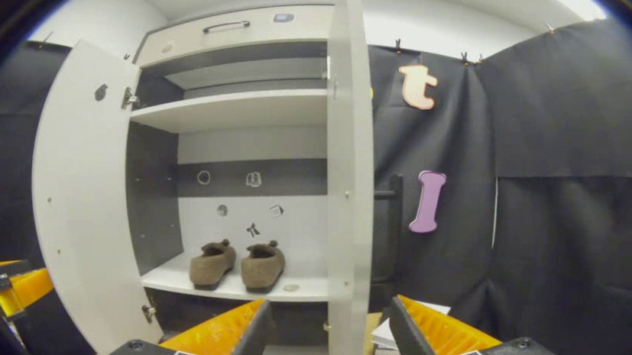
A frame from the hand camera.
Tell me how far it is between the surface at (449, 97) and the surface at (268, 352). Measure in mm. 1278
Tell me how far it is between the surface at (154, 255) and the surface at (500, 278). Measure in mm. 1339
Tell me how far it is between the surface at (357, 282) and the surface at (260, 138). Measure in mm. 626
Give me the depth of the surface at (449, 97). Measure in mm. 960
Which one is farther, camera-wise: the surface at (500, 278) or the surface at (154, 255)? surface at (500, 278)
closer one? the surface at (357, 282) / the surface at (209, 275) surface at (357, 282)
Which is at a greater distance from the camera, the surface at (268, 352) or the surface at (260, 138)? surface at (260, 138)
